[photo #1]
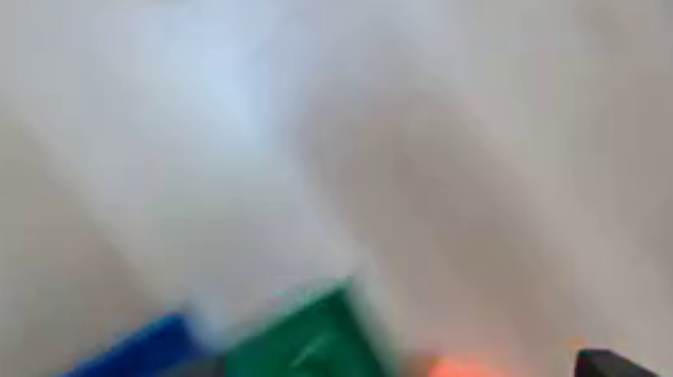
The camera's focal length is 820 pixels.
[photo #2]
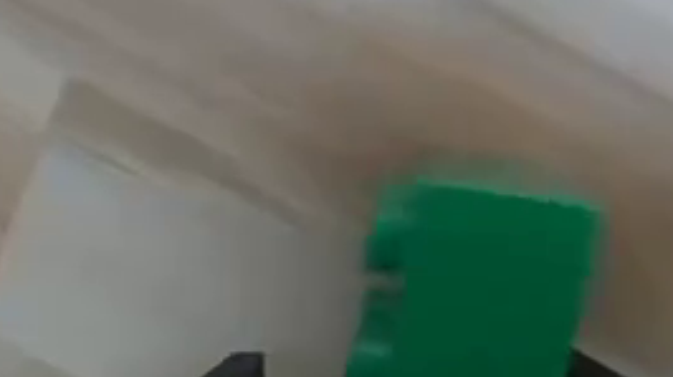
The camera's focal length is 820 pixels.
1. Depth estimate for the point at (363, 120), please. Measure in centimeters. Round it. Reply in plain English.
It's 12 cm away.
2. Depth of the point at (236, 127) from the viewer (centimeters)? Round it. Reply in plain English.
12 cm from the camera.
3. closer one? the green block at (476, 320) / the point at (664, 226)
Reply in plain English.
Looks like the green block at (476, 320).
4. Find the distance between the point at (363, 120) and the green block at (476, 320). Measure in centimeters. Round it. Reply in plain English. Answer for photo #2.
Close to 4 cm.
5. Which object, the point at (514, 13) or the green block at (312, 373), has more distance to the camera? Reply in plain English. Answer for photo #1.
The point at (514, 13) is more distant.
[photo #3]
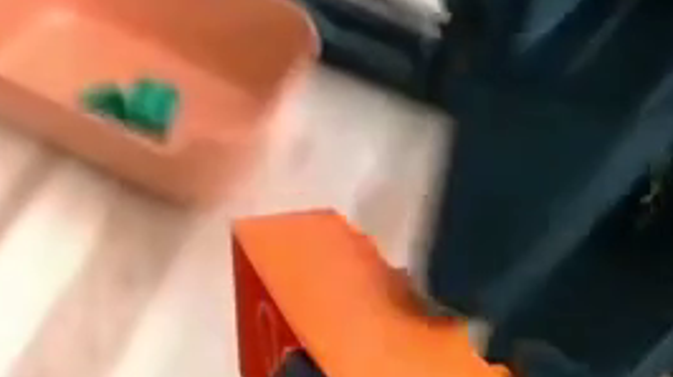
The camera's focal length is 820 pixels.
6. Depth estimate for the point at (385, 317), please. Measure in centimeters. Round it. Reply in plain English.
It's 11 cm away.
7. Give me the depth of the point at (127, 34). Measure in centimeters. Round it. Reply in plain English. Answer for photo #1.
Somewhere near 19 cm.
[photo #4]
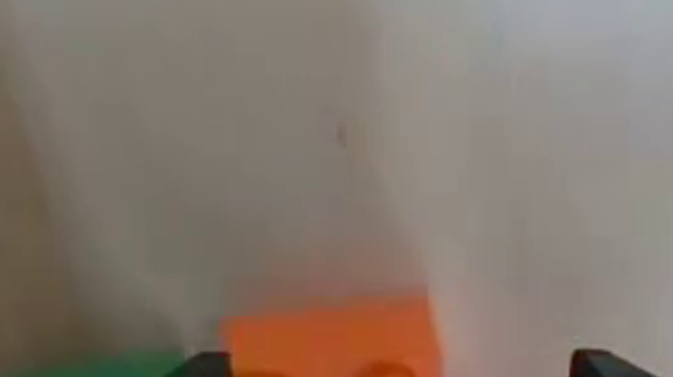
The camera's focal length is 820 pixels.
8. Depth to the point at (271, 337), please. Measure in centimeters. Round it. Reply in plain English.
About 12 cm.
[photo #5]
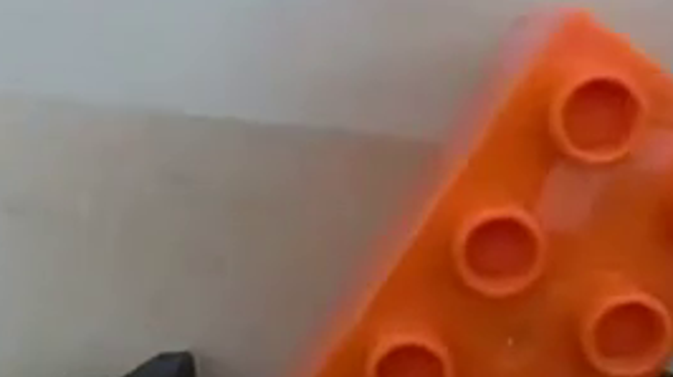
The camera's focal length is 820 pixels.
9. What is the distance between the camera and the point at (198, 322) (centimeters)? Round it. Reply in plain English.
Roughly 11 cm from the viewpoint.
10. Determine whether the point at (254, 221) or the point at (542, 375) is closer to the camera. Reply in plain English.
The point at (542, 375) is in front.
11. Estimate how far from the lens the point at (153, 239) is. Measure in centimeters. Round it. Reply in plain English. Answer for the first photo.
Depth: 18 cm.
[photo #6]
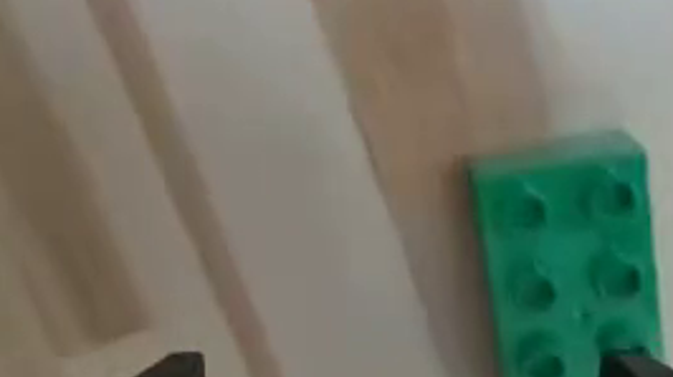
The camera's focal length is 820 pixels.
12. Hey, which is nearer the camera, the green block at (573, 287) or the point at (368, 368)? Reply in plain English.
The green block at (573, 287) is nearer the lens.
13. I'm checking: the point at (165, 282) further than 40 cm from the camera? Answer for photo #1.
No.
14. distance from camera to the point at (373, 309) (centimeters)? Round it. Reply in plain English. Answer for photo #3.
Maybe 11 cm.
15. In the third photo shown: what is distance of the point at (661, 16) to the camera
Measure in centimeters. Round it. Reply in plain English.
Its depth is about 12 cm.
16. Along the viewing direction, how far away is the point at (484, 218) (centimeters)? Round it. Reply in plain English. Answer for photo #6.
Looks like 16 cm.
